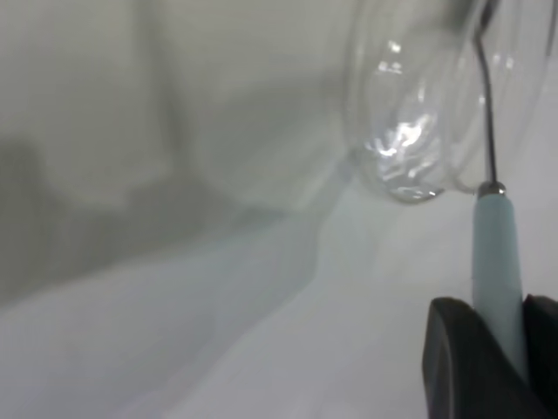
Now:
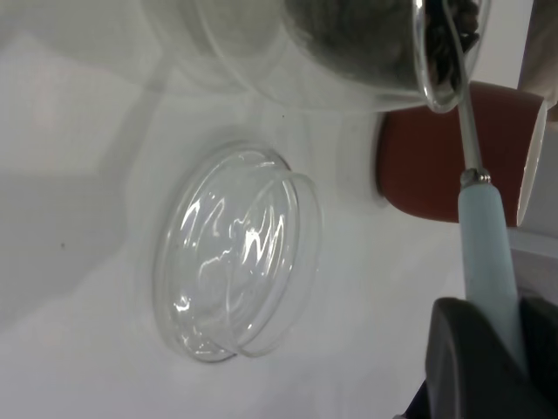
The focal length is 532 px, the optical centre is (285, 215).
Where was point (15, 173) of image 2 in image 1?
out of view
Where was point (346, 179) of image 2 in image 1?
out of view
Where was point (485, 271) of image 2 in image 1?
out of view
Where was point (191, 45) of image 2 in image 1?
out of view
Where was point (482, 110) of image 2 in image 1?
out of view
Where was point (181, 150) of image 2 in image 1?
out of view
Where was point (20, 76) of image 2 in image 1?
out of view
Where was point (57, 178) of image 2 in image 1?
out of view
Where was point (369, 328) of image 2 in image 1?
out of view
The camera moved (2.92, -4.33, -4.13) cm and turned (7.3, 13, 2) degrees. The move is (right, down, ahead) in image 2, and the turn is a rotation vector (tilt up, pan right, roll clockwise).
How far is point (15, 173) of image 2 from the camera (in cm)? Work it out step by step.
Same point in image 1: out of view, so can't triangulate
Estimated depth ~ 13.3 cm
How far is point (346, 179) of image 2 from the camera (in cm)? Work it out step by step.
Same point in image 1: out of view, so can't triangulate
Estimated depth ~ 31.2 cm
